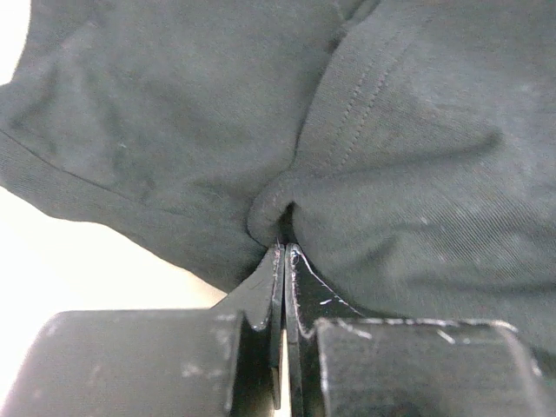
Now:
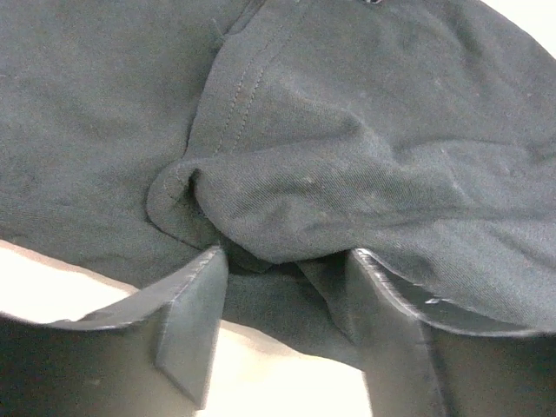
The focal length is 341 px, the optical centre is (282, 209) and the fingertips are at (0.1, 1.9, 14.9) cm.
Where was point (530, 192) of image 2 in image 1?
out of view
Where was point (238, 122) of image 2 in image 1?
[351, 133]
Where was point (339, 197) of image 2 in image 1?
[464, 241]
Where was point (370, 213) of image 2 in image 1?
[513, 265]
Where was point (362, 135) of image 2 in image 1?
[512, 157]
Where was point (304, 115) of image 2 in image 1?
[433, 130]
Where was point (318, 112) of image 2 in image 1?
[453, 126]
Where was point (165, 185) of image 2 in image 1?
[263, 209]
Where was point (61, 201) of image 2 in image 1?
[173, 209]
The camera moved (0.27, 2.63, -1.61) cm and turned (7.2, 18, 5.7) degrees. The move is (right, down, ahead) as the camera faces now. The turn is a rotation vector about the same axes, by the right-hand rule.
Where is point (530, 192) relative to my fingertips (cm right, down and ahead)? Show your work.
Match in image 1: out of view, so can't triangulate
Depth ≈ 19.8 cm
Right of the camera ≈ 14.6 cm
Down from the camera ≈ -1.0 cm
Offset = (right, down, depth) − fingertips = (14.6, -1.0, 19.8) − (0.1, 1.9, 14.9) = (14.5, -2.9, 4.9) cm
If I closed now, would that point be between the fingertips? no
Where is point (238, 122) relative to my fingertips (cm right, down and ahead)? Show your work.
Match in image 1: (351, 133)
Lens distortion: small
Corrected for the turn = (351, 133) rotated by (-7.2, -18, -5.7) degrees = (237, 177)
Parallax in y = 177 − 122 = 55 px
Pixels from centre = 177 − 209 = -32 px
Depth = (focal length × move down − pixels from centre × move ahead) / parallax = (341 × 2.63 − (-32) × (-1.61)) / 55 = (896.83 − 51.52) / 55 = 845.31 / 55 = 15.4 cm
Right of the camera = (x − centre x) × depth / focal length = (238 − 282) × 15.4 / 341 = -2.0 cm
Down from the camera = (y − centre y) × depth / focal length = (122 − 209) × 15.4 / 341 = -3.9 cm
Offset = (right, down, depth) − fingertips = (-2.0, -3.9, 15.4) − (0.1, 1.9, 14.9) = (-2.1, -5.8, 0.5) cm
If I closed now, would that point be between the fingertips? no
